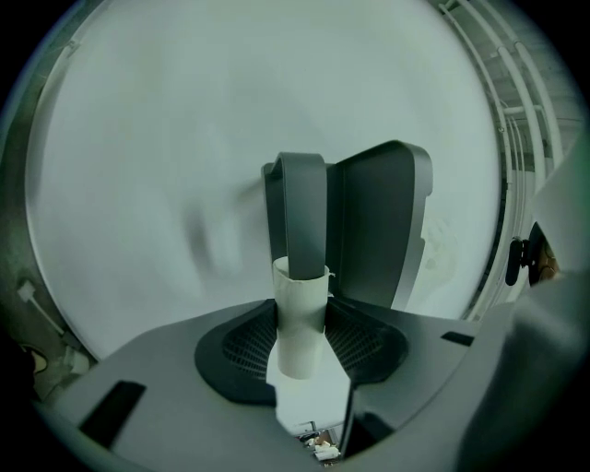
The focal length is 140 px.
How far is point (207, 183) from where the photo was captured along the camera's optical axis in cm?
11.3

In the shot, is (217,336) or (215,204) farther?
(215,204)

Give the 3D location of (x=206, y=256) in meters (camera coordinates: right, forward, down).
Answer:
(-0.093, 0.130, 0.023)

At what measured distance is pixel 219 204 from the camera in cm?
12.0

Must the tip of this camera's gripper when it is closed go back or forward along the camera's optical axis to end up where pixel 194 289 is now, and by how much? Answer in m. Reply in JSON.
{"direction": "forward", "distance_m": 0.025}

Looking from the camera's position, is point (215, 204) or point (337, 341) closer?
point (337, 341)

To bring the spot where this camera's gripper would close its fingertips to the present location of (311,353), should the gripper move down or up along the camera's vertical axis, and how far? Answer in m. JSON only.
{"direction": "down", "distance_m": 0.037}

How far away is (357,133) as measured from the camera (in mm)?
132

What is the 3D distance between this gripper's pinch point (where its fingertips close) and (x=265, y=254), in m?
0.062

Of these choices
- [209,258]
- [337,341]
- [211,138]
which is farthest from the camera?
[209,258]

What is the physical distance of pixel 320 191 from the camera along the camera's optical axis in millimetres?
60

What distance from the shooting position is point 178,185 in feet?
0.346

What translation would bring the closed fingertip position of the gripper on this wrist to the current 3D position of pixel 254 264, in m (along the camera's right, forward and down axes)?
(-0.052, 0.035, -0.022)

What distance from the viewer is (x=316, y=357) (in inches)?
3.50

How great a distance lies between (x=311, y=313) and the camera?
7.7 cm

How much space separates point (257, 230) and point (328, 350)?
0.271 m

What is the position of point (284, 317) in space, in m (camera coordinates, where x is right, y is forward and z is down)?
(-0.007, 0.082, 0.054)

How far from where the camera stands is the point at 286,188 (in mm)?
58

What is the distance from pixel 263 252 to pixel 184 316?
0.476 ft

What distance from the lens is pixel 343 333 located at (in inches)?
2.69

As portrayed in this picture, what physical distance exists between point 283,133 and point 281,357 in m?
0.201

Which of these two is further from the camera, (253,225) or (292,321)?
(253,225)

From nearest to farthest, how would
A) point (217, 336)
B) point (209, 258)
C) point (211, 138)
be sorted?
1. point (217, 336)
2. point (211, 138)
3. point (209, 258)

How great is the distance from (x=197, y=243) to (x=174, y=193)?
0.181 feet

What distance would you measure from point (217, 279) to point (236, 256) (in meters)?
0.037

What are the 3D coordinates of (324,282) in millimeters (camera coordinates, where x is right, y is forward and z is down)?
(16, 75, 27)

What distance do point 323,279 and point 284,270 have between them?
2.3cm
